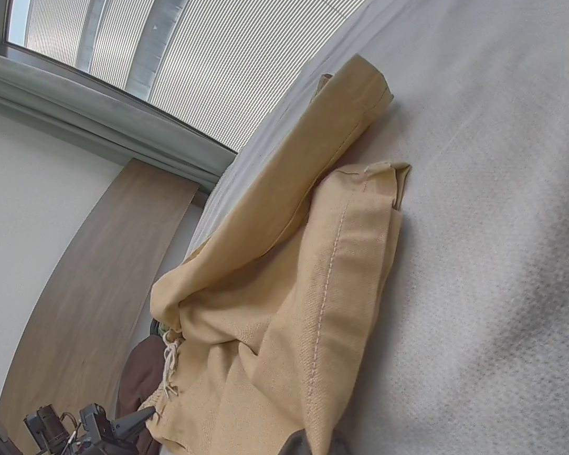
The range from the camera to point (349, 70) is 15.0 cm.
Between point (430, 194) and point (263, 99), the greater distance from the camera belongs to point (263, 99).
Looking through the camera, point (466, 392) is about 5.3 cm away.
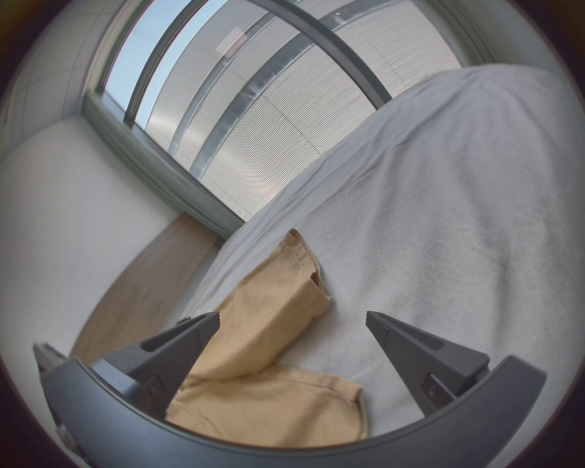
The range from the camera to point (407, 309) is 9.4 cm.
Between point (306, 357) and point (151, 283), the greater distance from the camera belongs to point (151, 283).
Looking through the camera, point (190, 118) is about 92.9 cm away.
